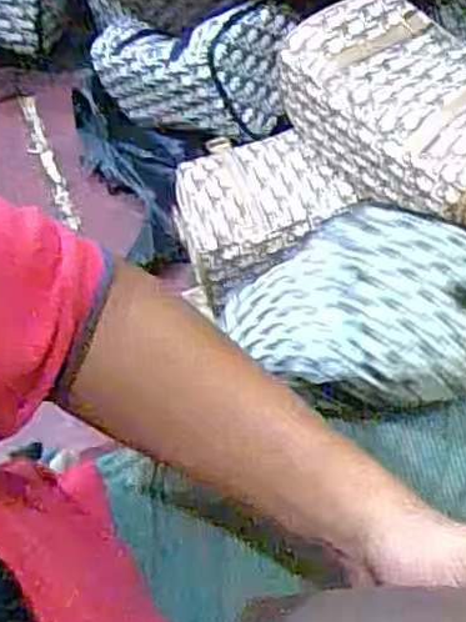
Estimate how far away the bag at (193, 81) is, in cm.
84.0
